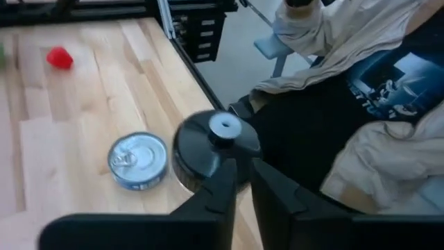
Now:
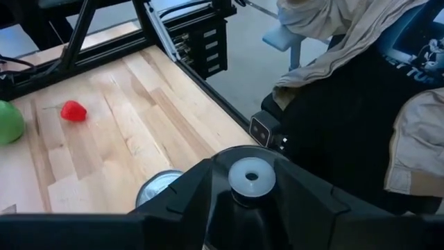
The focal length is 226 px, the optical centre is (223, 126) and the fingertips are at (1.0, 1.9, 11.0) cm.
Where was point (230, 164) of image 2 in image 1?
[210, 115]
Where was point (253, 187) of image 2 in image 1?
[225, 131]
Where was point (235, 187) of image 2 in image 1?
[213, 129]
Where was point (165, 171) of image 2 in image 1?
[140, 133]
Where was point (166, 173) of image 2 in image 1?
[141, 135]
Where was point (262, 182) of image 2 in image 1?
[232, 129]
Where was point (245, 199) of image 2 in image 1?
[219, 140]
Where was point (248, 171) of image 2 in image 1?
[223, 121]
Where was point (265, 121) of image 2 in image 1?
[239, 113]
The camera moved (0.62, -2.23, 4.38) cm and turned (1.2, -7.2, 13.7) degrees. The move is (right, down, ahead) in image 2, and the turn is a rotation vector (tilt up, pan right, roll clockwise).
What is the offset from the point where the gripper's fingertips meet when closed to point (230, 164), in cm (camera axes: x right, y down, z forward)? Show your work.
Match in image 1: (210, 115)
Lens distortion: small
Corrected for the turn = (210, 115) rotated by (-1.2, 7.2, -13.7) degrees = (236, 120)
Disparity in y = 120 - 164 = -44 px
Pixels from centre = 120 - 126 = -6 px
Depth = (focal length * move down - pixels from centre * move ahead) / disparity = (226 * (-2.23) - (-6) * 4.38) / (-44) = (-503.98 - (-26.28)) / (-44) = -477.7 / (-44) = 10.9 cm
Right of the camera = (x - centre x) * depth / focal length = (230 - 223) * 10.9 / 226 = 0.3 cm
Down from the camera = (y - centre y) * depth / focal length = (164 - 126) * 10.9 / 226 = 1.8 cm
From the fingertips = (right, down, depth) - fingertips = (0.3, 1.8, 10.9) - (1.0, 1.9, 11.0) = (-0.7, -0.1, -0.1) cm
If I closed now, would that point be between the fingertips? yes
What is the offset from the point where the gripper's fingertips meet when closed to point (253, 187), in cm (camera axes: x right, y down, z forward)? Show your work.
Match in image 1: (225, 131)
Lens distortion: small
Corrected for the turn = (225, 131) rotated by (-1.2, 7.2, -13.7) degrees = (255, 132)
Disparity in y = 132 - 187 = -55 px
Pixels from centre = 132 - 126 = 6 px
Depth = (focal length * move down - pixels from centre * move ahead) / disparity = (226 * (-2.23) - 6 * 4.38) / (-55) = (-503.98 - 26.28) / (-55) = -530.26 / (-55) = 9.6 cm
Right of the camera = (x - centre x) * depth / focal length = (253 - 223) * 9.6 / 226 = 1.3 cm
Down from the camera = (y - centre y) * depth / focal length = (187 - 126) * 9.6 / 226 = 2.6 cm
From the fingertips = (right, down, depth) - fingertips = (1.3, 2.6, 9.6) - (1.0, 1.9, 11.0) = (0.3, 0.7, -1.4) cm
If I closed now, would that point be between the fingertips? yes
